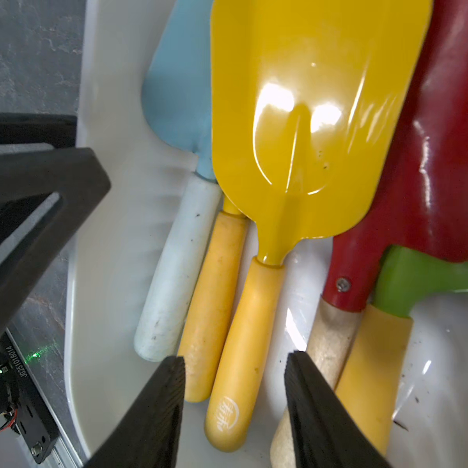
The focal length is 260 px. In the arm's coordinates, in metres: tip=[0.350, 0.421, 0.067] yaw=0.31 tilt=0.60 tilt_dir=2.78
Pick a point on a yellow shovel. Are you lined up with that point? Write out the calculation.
Yellow shovel: at (304, 101)
Spot straight below the gripper: (278, 326)
Gap right in the image ≈ 0.017 m
Gap up in the image ≈ 0.092 m
Image right, in the arm's axes = (cos(yaw), sin(yaw)) = (cos(0.31), sin(0.31)) = (0.952, 0.305)
Image up, in the arm's axes = (-sin(yaw), cos(yaw)) = (-0.305, 0.952)
Move = gap right × image right + gap up × image up = 0.017 × (0.952, 0.305) + 0.092 × (-0.305, 0.952) = (-0.012, 0.093) m
Goal = tip + move = (0.350, 0.421) + (-0.012, 0.093) = (0.338, 0.514) m
Distance to move = √((-0.012)² + 0.093²) = 0.094 m
Lined up (within 0.02 m)? 0.094 ≥ 0.02, so no
